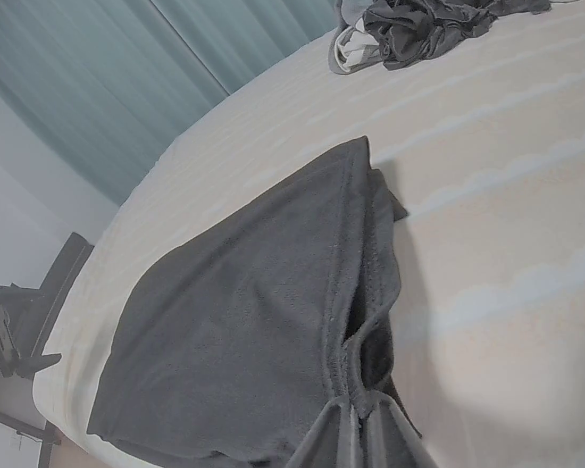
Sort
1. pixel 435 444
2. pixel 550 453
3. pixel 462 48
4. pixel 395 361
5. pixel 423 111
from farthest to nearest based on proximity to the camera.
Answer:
pixel 462 48 → pixel 423 111 → pixel 395 361 → pixel 435 444 → pixel 550 453

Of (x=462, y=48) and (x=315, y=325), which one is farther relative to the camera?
(x=462, y=48)

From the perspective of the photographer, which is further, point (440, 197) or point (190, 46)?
point (190, 46)

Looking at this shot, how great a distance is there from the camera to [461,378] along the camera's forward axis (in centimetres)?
8.7

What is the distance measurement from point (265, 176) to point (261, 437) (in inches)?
10.79

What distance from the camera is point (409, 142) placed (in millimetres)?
206

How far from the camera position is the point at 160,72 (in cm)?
158.2

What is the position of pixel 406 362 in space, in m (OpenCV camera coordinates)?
(0.049, 0.057, 0.107)

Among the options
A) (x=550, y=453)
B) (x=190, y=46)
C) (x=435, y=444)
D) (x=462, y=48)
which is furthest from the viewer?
(x=190, y=46)

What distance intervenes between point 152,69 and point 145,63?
59 millimetres

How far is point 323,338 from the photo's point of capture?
0.123m

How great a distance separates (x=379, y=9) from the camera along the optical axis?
0.278m

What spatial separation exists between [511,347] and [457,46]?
1.223ft

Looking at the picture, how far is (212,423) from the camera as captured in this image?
138mm

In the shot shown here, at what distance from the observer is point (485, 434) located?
69mm

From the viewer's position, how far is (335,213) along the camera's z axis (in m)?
0.168

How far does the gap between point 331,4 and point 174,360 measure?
165.6 cm

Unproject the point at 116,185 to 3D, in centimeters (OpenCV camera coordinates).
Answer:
(-156.5, -43.4, 230.4)

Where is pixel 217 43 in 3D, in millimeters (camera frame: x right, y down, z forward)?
(-473, -1085, 1441)

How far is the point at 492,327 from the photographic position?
9.1cm

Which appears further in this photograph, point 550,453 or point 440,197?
point 440,197

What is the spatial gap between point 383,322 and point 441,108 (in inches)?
7.83

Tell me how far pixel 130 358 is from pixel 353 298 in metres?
0.235
